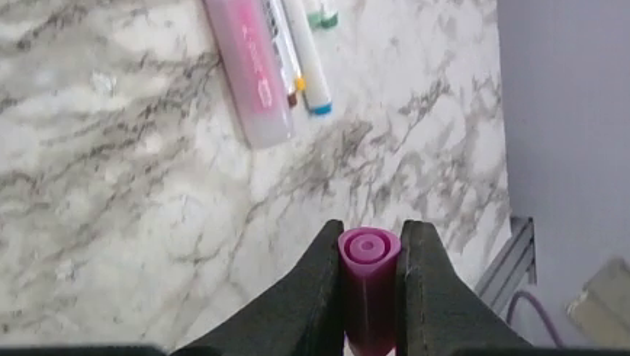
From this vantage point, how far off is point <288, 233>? Roughly 344 millimetres from the viewpoint.
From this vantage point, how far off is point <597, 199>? Roughly 675 millimetres from the viewpoint.
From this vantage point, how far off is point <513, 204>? Roughly 733 millimetres from the viewpoint.
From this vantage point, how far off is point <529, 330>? Roughly 753 millimetres from the viewpoint.
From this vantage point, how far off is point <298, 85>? Roughly 330 millimetres from the viewpoint.
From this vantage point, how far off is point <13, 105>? Roughly 216 millimetres from the viewpoint.
